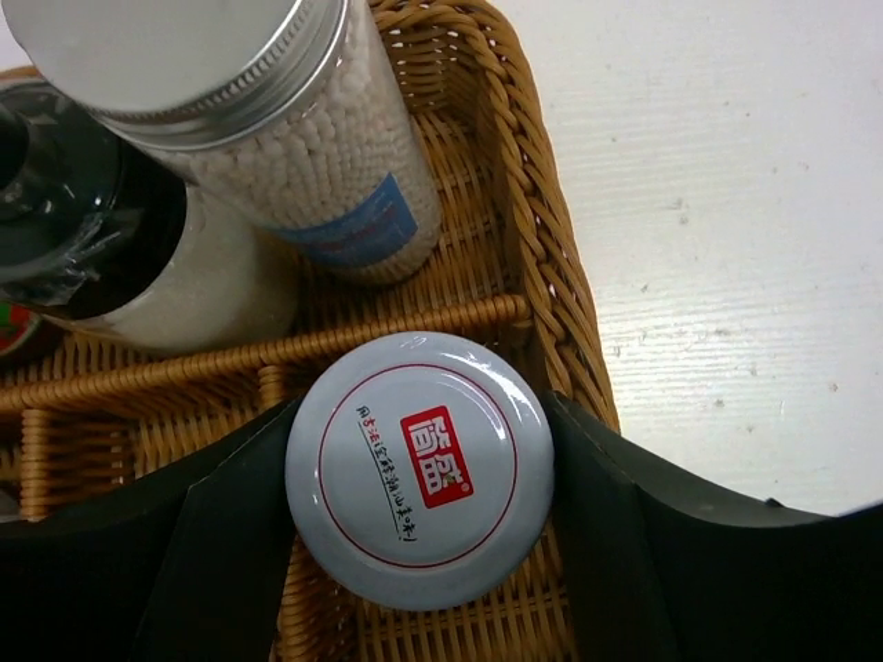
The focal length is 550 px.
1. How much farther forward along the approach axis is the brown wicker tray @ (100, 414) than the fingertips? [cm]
2.6cm
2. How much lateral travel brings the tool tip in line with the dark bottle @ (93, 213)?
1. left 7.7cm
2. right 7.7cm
1.
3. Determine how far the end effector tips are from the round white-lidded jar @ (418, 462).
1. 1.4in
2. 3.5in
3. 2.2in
1.
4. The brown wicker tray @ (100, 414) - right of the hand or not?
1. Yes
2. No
2.
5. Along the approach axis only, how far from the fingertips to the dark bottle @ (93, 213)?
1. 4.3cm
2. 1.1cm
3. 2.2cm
3.
